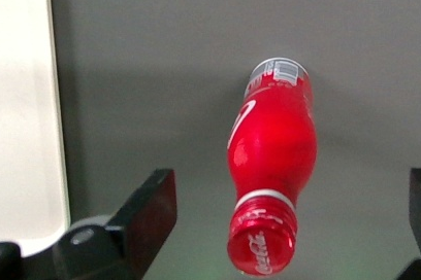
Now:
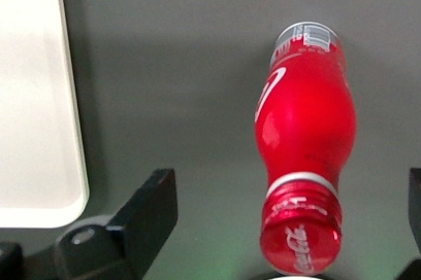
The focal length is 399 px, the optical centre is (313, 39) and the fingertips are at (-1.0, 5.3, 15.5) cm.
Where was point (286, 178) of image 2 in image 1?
[251, 194]
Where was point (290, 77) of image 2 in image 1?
[259, 108]
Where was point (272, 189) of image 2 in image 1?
[240, 204]
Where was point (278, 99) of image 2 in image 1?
[248, 127]
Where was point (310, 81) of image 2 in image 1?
[276, 112]
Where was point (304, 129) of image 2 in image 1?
[269, 152]
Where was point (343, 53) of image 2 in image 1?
[310, 85]
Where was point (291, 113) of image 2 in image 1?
[258, 139]
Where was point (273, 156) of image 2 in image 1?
[242, 176]
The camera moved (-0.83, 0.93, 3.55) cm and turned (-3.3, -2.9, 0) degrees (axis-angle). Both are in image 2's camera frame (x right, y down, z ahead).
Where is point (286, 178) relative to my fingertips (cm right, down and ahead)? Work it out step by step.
Match in image 1: (251, 194)
Lens distortion: small, but the parallax is too slight for a reliable depth
Depth ≈ 14.4 cm
Right of the camera = (x - centre x) * depth / focal length = (286 - 313) * 14.4 / 399 = -1.0 cm
Down from the camera = (y - centre y) * depth / focal length = (178 - 39) * 14.4 / 399 = 5.0 cm
Offset = (right, down, depth) - fingertips = (-1.0, 5.0, 14.4) - (-1.0, 5.3, 15.5) = (0.0, -0.3, -1.1) cm
Would the fingertips close on that exact spot? yes
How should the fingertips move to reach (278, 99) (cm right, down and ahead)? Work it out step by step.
Match in image 1: (248, 127)
Lens distortion: small
With the camera's turn undone = (248, 127) rotated by (3.3, 2.9, 0) degrees = (269, 103)
Shift in x = 269 - 278 = -9 px, too small to triangulate
Depth ≈ 17.9 cm
Right of the camera = (x - centre x) * depth / focal length = (278 - 313) * 17.9 / 399 = -1.6 cm
Down from the camera = (y - centre y) * depth / focal length = (99 - 39) * 17.9 / 399 = 2.7 cm
Offset = (right, down, depth) - fingertips = (-1.6, 2.7, 17.9) - (-1.0, 5.3, 15.5) = (-0.6, -2.6, 2.4) cm
Would the fingertips close on that exact spot? no
